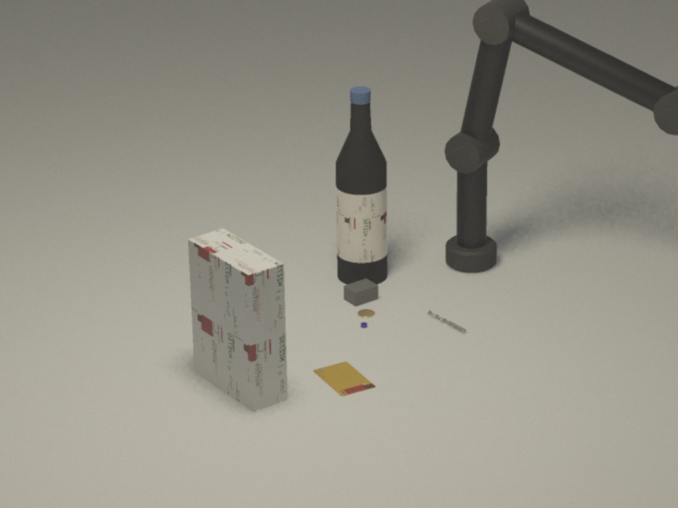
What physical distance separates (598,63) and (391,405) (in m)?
0.584

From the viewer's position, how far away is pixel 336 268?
3.416 m

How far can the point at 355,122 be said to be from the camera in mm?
3271

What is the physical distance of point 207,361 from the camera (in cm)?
308.4

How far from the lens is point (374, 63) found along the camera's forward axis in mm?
4222

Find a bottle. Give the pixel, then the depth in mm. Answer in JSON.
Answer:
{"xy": [361, 198], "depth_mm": 3296}

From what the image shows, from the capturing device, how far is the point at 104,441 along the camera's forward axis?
2952 mm

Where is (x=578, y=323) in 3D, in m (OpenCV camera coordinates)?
(0.346, 0.101, 3.238)

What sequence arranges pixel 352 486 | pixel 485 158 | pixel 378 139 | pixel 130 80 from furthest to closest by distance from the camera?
pixel 130 80, pixel 378 139, pixel 485 158, pixel 352 486

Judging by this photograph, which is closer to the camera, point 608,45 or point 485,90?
point 485,90

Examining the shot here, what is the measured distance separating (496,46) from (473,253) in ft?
1.098

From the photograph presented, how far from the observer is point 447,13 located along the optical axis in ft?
14.672

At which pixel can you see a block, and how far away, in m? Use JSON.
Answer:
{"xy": [360, 292], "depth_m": 3.294}

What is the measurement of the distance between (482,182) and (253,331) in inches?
21.46

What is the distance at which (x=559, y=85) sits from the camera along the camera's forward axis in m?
4.099

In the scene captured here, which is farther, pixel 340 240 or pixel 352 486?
pixel 340 240

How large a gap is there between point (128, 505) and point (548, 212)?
3.468 ft

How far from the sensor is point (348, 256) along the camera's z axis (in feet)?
10.969

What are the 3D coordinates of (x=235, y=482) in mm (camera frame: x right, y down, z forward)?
(-132, 291, 2854)
